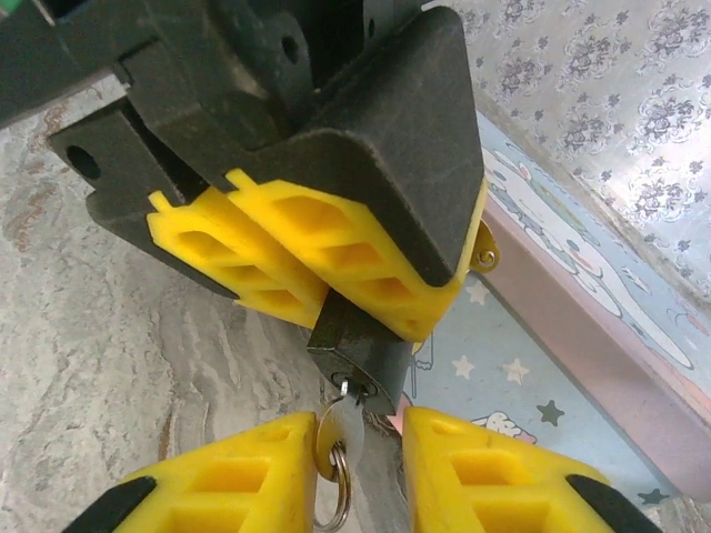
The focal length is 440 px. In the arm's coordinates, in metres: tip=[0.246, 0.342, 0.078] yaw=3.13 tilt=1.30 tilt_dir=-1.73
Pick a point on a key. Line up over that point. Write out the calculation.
Key: pixel (337, 428)
Where the gripper would land: (361, 431)
Error right in the picture ≈ -0.007 m
Error up in the picture ≈ -0.002 m
Picture right, in the arm's axes = (cos(yaw), sin(yaw)) = (cos(3.13), sin(3.13)) = (-1.000, 0.012)
Picture up, in the arm's axes = (-sin(yaw), cos(yaw)) = (-0.012, -1.000)
Move = error right × picture right + error up × picture up = -0.007 × (-1.000, 0.012) + (-0.002) × (-0.012, -1.000) = (0.007, 0.002) m
New position = tip + move = (0.246, 0.342) + (0.007, 0.002) = (0.253, 0.344) m
Length of the move = √(0.007² + 0.002²) = 0.007 m
Lined up before the move (within 0.02 m)? 0.007 < 0.02, so yes
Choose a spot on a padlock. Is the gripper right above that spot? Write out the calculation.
Padlock: pixel (358, 348)
Where the gripper would land: (361, 431)
Error right in the picture ≈ -0.008 m
Error up in the picture ≈ 0.010 m
Picture right, in the arm's axes = (cos(yaw), sin(yaw)) = (cos(3.13), sin(3.13)) = (-1.000, 0.012)
Picture up, in the arm's axes = (-sin(yaw), cos(yaw)) = (-0.012, -1.000)
Move = error right × picture right + error up × picture up = -0.008 × (-1.000, 0.012) + 0.010 × (-0.012, -1.000) = (0.008, -0.010) m
New position = tip + move = (0.246, 0.342) + (0.008, -0.010) = (0.254, 0.332) m
Length of the move = √(0.008² + (-0.010)²) = 0.013 m
Lined up (within 0.02 m)? 0.013 < 0.02, so yes
